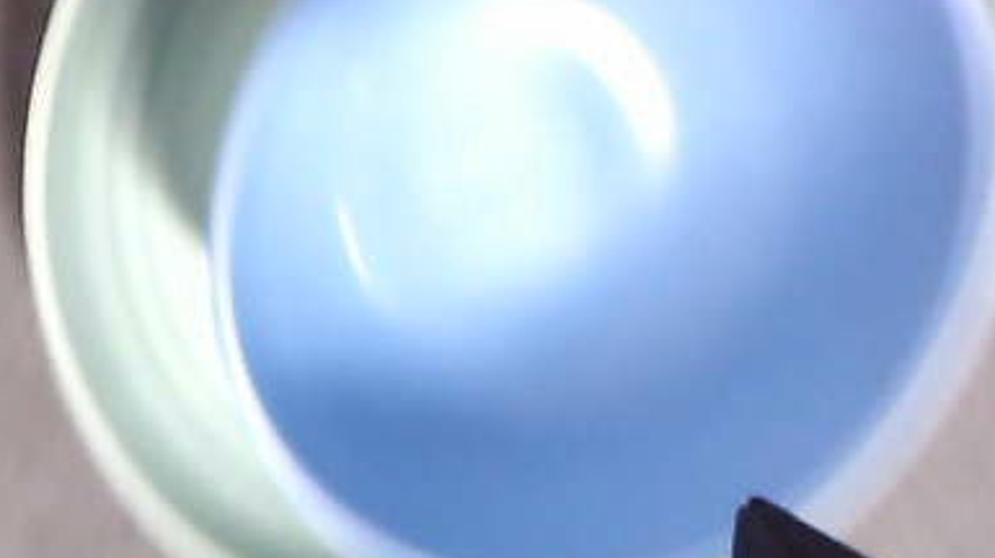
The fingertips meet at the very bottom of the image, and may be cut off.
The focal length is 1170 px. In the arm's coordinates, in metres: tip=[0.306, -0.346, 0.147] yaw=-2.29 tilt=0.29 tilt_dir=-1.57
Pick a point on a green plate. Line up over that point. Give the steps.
Green plate: pixel (140, 205)
Spot straight below the gripper: (251, 369)
Offset right in the picture ≈ -0.015 m
Offset up in the picture ≈ 0.023 m
Picture right, in the arm's axes = (cos(yaw), sin(yaw)) = (cos(-2.29), sin(-2.29)) = (-0.659, -0.752)
Picture up, in the arm's axes = (-sin(yaw), cos(yaw)) = (0.752, -0.659)
Move = offset right × picture right + offset up × picture up = -0.015 × (-0.659, -0.752) + 0.023 × (0.752, -0.659) = (0.027, -0.004) m
Goal = tip + move = (0.306, -0.346) + (0.027, -0.004) = (0.333, -0.350) m
Distance to move = √(0.027² + (-0.004)²) = 0.027 m
Lined up already (within 0.02 m)? 0.027 ≥ 0.02, so no
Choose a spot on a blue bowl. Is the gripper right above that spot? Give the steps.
Blue bowl: pixel (600, 179)
Spot straight below the gripper: (251, 369)
Offset right in the picture ≈ 0.078 m
Offset up in the picture ≈ 0.025 m
Picture right, in the arm's axes = (cos(yaw), sin(yaw)) = (cos(-2.29), sin(-2.29)) = (-0.659, -0.752)
Picture up, in the arm's axes = (-sin(yaw), cos(yaw)) = (0.752, -0.659)
Move = offset right × picture right + offset up × picture up = 0.078 × (-0.659, -0.752) + 0.025 × (0.752, -0.659) = (-0.033, -0.075) m
Goal = tip + move = (0.306, -0.346) + (-0.033, -0.075) = (0.273, -0.421) m
Distance to move = √((-0.033)² + (-0.075)²) = 0.082 m
Lined up (within 0.02 m)? 0.082 ≥ 0.02, so no
